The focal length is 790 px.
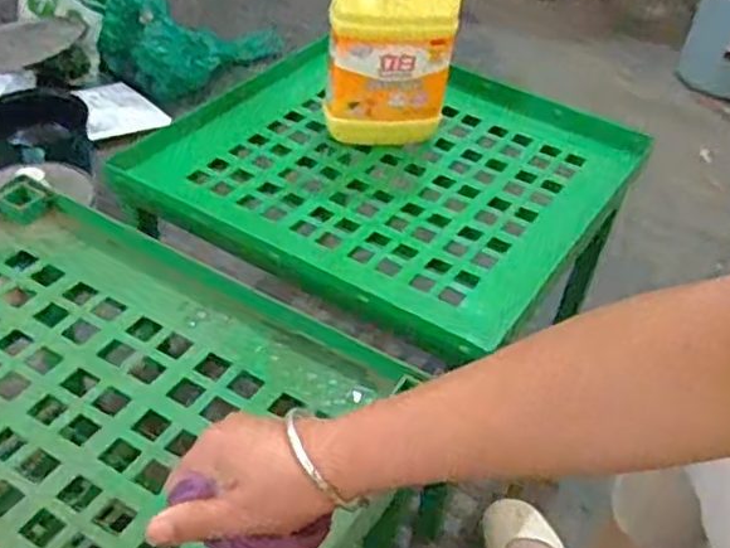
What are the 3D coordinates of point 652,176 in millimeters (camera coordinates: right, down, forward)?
(530, -175, 1494)

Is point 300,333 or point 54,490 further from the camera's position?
point 300,333

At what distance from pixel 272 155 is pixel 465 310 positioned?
335 millimetres

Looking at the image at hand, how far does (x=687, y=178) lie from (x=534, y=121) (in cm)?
60.7

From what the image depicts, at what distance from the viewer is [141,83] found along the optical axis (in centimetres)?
162.2

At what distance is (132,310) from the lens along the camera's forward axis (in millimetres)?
710

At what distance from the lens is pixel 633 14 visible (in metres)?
2.129

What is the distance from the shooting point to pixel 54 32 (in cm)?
153.2

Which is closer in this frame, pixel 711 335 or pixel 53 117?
pixel 711 335

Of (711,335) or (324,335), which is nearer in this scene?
(711,335)

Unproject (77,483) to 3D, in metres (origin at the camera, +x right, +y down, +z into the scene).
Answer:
(-0.213, 0.155, 0.574)

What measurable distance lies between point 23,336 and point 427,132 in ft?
1.773

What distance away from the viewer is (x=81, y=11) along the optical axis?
5.077ft

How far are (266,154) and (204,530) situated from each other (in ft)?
2.073

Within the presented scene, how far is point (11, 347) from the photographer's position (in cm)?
66.8

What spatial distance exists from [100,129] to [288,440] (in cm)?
115.0

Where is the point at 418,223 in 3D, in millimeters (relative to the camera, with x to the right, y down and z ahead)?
(60, -55, 904)

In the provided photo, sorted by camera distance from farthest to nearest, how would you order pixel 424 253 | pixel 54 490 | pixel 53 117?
pixel 53 117 → pixel 424 253 → pixel 54 490

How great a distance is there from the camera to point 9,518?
1.792 ft

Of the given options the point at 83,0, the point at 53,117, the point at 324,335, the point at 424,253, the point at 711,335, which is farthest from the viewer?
the point at 83,0

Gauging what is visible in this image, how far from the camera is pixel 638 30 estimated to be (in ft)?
6.957

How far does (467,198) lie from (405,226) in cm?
9.4

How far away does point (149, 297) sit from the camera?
0.725m
